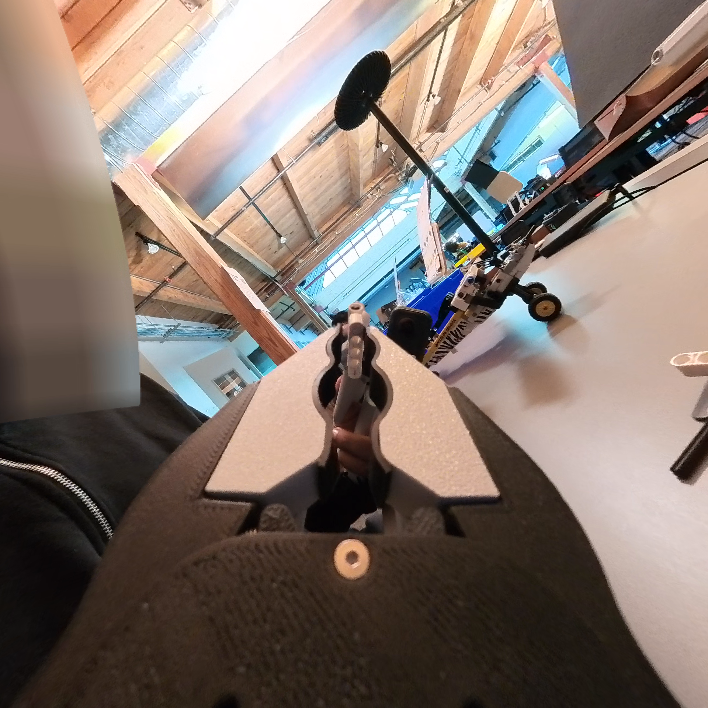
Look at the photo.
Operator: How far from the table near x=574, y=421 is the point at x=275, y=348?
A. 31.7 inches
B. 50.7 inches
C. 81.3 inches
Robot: C
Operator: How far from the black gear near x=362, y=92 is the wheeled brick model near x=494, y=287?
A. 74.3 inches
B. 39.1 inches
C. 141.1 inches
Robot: A
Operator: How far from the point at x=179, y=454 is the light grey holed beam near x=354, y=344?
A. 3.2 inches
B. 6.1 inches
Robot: A
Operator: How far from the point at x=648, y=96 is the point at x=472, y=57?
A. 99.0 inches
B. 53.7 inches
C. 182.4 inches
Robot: C
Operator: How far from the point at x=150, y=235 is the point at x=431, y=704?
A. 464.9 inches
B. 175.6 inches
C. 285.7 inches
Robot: B
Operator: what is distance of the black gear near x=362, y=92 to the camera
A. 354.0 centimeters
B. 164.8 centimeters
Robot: B
